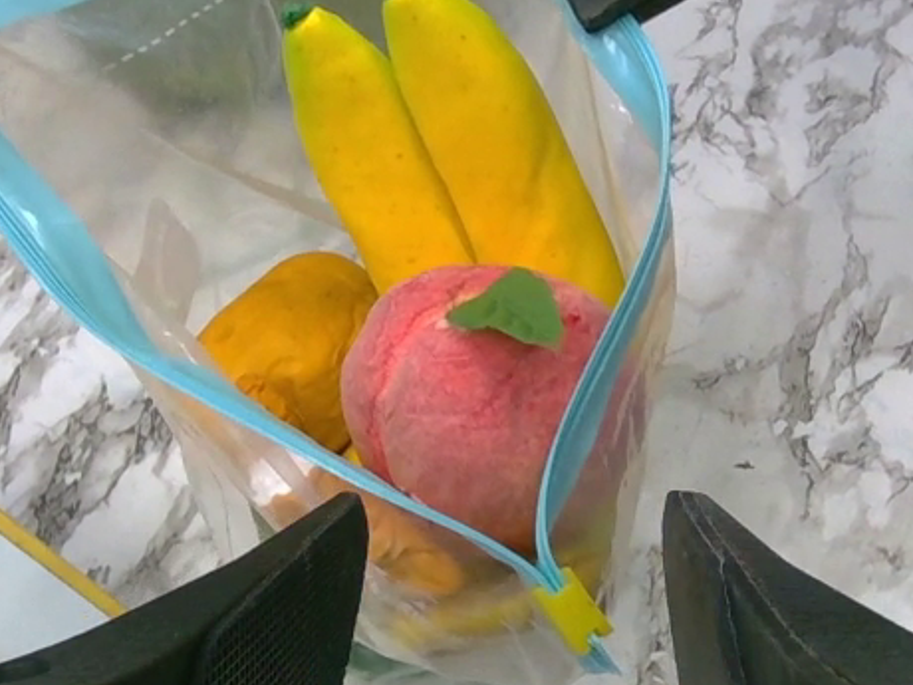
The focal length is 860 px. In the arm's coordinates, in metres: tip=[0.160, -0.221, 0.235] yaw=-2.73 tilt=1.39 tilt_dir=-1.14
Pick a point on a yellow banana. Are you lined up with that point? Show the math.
Yellow banana: pixel (475, 96)
Spot straight below the gripper: (528, 549)
Offset right in the image ≈ -0.013 m
Offset up in the image ≈ 0.115 m
Image right, in the arm's axes = (cos(yaw), sin(yaw)) = (cos(-2.73), sin(-2.73)) = (-0.916, -0.400)
Image up, in the arm's axes = (-sin(yaw), cos(yaw)) = (0.400, -0.916)
Move = offset right * image right + offset up * image up = -0.013 * (-0.916, -0.400) + 0.115 * (0.400, -0.916) = (0.058, -0.100) m
New position = tip + move = (0.160, -0.221) + (0.058, -0.100) = (0.218, -0.321) m
Distance to move = sqrt(0.058^2 + (-0.100)^2) = 0.116 m
Lined up (within 0.02 m)? 0.116 >= 0.02, so no
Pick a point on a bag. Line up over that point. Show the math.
Bag: pixel (100, 76)
Spot straight below the gripper: (528, 549)
Offset right in the image ≈ -0.096 m
Offset up in the image ≈ 0.106 m
Image right, in the arm's axes = (cos(yaw), sin(yaw)) = (cos(-2.73), sin(-2.73)) = (-0.916, -0.400)
Image up, in the arm's axes = (-sin(yaw), cos(yaw)) = (0.400, -0.916)
Move = offset right * image right + offset up * image up = -0.096 * (-0.916, -0.400) + 0.106 * (0.400, -0.916) = (0.130, -0.059) m
New position = tip + move = (0.160, -0.221) + (0.130, -0.059) = (0.290, -0.280) m
Distance to move = sqrt(0.130^2 + (-0.059)^2) = 0.143 m
Lined up already (within 0.02 m)? 0.143 >= 0.02, so no
